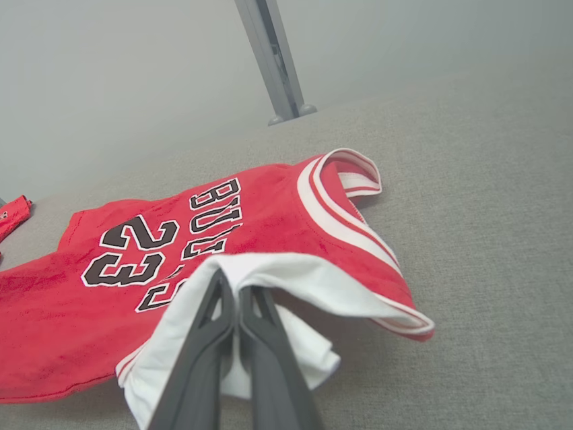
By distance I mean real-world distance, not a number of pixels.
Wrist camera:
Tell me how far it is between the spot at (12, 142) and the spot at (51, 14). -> around 0.397 m
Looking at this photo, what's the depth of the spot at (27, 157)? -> around 0.852 m
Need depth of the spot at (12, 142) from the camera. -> around 0.819 m
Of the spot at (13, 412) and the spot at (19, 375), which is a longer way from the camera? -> the spot at (13, 412)
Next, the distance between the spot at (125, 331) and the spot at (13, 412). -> around 0.166 m
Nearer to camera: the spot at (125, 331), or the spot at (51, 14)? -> the spot at (125, 331)
